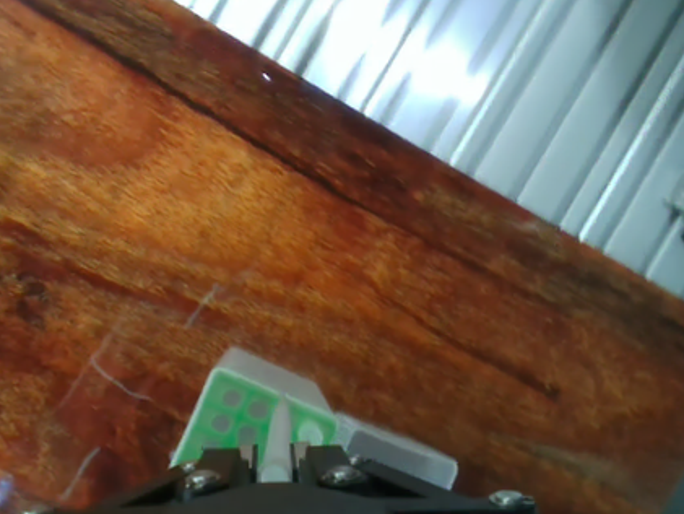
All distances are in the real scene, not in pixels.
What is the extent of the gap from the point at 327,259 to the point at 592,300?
21.6cm

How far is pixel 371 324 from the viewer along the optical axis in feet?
1.950

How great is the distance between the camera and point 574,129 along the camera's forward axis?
60.9 cm

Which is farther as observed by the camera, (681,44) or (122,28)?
(681,44)

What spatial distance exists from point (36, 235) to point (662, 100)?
0.513 meters

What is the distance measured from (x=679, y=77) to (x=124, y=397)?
20.30 inches

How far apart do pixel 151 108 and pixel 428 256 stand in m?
0.251

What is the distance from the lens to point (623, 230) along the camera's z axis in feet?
2.013

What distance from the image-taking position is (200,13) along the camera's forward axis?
57.8 centimetres

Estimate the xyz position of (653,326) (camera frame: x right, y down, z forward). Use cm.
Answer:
(25.1, 5.6, 61.7)

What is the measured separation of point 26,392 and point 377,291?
0.956 feet

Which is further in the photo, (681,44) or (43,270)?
(681,44)

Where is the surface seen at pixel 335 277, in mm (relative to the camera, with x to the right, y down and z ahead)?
(-5, 16, 591)

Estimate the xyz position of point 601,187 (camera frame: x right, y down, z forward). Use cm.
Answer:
(20.9, -5.6, 61.2)

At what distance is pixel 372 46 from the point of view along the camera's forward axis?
592 millimetres

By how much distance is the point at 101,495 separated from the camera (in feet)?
1.893

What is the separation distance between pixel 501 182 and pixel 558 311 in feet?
0.372

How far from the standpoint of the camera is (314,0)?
58.7 cm

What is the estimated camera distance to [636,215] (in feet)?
2.016

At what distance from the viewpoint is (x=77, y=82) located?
0.568 meters
